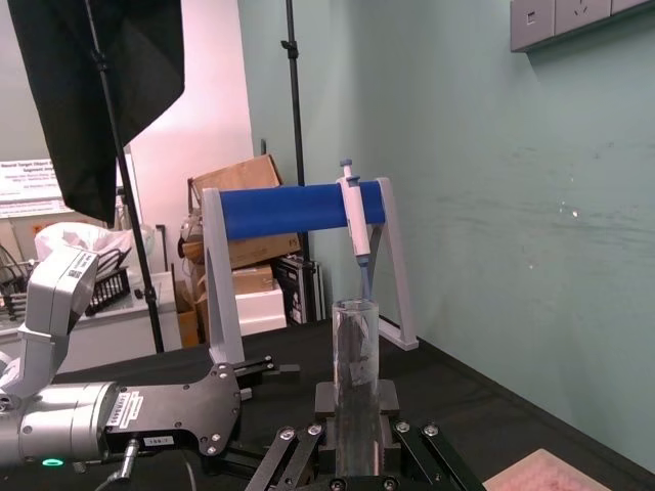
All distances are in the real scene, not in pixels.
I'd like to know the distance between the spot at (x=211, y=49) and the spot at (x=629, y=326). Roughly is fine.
Approximately 2547 mm
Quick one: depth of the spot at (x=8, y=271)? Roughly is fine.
Approximately 1432 mm
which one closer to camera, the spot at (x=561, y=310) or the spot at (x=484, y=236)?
The spot at (x=561, y=310)
